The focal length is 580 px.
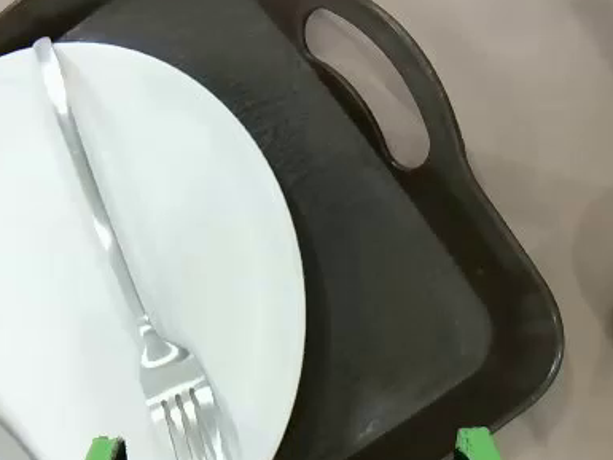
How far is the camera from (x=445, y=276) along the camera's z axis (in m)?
0.238

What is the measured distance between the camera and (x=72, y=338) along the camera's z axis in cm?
23.7

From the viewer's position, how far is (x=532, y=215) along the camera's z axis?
241mm

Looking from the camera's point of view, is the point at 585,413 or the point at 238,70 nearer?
the point at 585,413

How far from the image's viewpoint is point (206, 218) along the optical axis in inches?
9.09

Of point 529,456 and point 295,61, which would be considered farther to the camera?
point 295,61

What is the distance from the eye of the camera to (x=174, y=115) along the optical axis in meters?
0.238

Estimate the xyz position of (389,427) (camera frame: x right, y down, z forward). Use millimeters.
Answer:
(35, 81, 227)

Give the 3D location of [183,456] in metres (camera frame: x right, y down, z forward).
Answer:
(-0.050, 0.091, 0.218)

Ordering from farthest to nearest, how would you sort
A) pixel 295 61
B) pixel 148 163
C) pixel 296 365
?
pixel 295 61
pixel 148 163
pixel 296 365

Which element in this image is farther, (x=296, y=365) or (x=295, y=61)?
(x=295, y=61)

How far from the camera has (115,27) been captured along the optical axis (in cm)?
27.5

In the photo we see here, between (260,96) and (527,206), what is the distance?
129 mm

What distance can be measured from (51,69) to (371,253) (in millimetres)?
168

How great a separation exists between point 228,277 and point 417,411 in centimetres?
9.5

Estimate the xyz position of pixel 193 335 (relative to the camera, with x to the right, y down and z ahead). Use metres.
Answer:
(-0.045, 0.042, 0.227)

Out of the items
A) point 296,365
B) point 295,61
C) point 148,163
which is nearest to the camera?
point 296,365

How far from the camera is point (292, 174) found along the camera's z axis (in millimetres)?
252

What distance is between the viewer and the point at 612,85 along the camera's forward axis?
25.0 centimetres

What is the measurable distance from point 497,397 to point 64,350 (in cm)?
18.5

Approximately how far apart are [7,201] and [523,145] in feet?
0.787

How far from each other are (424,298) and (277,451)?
0.088 m

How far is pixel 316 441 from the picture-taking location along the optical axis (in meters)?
0.228
